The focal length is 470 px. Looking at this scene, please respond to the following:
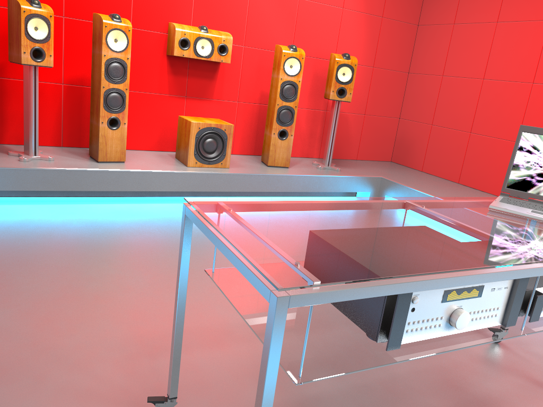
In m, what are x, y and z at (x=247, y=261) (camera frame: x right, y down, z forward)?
(-0.05, 0.11, 0.93)

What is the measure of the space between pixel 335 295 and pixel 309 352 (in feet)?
0.69

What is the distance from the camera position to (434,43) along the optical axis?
488 centimetres

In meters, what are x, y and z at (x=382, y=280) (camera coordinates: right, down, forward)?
(0.22, 0.15, 0.92)

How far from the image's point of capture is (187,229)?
1.26 meters

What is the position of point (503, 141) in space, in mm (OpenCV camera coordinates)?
(2063, -549, 4182)

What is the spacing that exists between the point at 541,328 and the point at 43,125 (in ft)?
12.0

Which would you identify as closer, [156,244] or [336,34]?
[156,244]

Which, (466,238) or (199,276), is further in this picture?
(199,276)

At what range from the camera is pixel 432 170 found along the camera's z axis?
16.1 ft

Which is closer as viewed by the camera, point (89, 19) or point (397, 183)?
point (89, 19)

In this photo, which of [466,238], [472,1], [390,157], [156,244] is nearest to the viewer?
[466,238]

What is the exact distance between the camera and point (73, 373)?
1.56m

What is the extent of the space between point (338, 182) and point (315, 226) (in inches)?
122

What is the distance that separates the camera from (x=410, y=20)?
16.4 feet

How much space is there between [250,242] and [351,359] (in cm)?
33

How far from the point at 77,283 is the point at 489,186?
364 cm

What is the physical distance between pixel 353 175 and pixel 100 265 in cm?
260

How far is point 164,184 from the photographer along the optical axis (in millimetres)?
3488

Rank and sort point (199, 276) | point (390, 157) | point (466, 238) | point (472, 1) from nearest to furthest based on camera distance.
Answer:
point (466, 238) < point (199, 276) < point (472, 1) < point (390, 157)

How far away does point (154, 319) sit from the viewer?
1946 mm

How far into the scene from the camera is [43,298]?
6.54 ft

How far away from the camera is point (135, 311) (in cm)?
199
